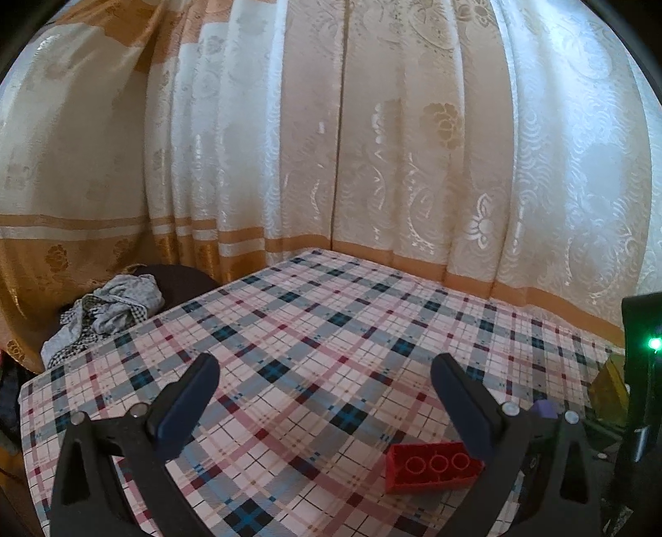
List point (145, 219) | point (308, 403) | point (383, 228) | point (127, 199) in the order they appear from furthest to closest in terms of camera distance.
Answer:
1. point (145, 219)
2. point (127, 199)
3. point (383, 228)
4. point (308, 403)

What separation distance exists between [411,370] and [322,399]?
0.296 feet

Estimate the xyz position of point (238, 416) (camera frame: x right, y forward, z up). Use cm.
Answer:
(-7.1, 16.4, -11.4)

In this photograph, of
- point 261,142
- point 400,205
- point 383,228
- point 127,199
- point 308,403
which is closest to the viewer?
point 308,403

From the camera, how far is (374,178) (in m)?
0.406

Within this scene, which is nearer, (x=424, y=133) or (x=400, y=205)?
(x=424, y=133)

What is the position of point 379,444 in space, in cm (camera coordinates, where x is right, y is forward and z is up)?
(3.6, 14.9, -12.5)

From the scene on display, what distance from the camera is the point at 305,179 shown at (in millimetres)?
462

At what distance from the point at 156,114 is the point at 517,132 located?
1070 mm

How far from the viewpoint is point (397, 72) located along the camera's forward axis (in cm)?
30.5

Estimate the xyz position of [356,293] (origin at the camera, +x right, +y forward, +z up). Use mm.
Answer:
(36, 360, -35)

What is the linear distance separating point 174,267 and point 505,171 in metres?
0.942

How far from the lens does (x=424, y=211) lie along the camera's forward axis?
38.1cm

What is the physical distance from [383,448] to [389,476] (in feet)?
0.112

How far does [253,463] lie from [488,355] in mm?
257

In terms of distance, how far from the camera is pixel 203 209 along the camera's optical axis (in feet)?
2.223

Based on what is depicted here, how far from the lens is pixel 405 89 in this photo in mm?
311

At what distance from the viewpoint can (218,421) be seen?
0.510 feet

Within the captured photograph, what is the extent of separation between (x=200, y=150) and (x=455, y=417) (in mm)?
793

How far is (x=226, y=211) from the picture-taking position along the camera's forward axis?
0.560 meters

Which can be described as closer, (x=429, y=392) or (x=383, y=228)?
(x=429, y=392)

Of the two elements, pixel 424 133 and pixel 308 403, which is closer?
pixel 308 403

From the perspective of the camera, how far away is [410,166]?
365 mm
